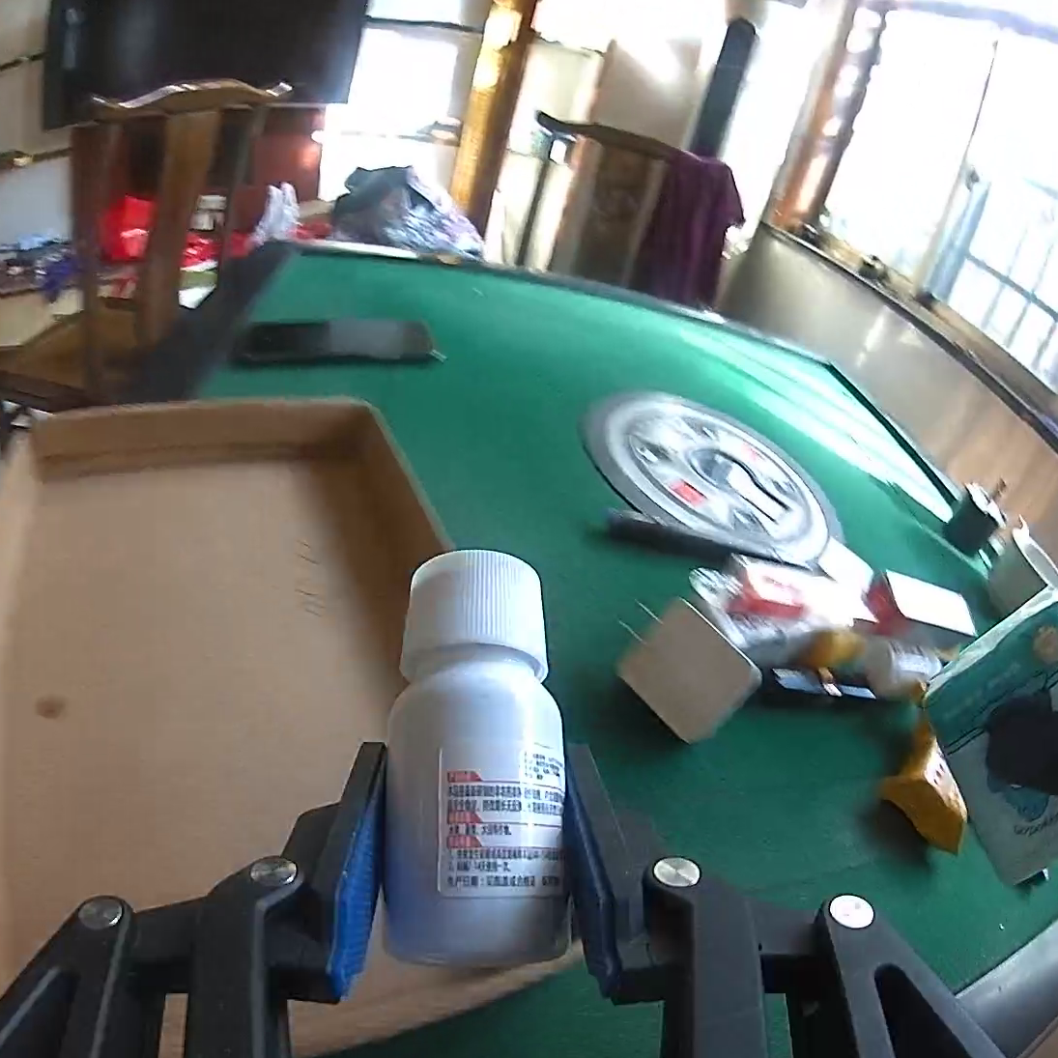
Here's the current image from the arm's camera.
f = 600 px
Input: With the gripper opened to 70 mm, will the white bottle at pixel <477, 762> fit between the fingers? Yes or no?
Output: Yes.
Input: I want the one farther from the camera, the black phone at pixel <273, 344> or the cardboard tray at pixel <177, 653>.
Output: The black phone.
